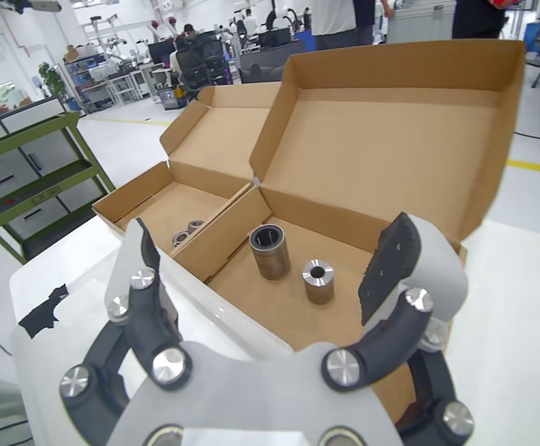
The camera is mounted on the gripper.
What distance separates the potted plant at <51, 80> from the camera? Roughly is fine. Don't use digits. Fourteen feet.
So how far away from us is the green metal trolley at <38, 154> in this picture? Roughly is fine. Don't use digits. Four feet.
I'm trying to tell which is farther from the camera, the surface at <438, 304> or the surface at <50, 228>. The surface at <50, 228>.
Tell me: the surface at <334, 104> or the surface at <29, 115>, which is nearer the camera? The surface at <334, 104>.
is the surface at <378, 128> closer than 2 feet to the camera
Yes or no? Yes.
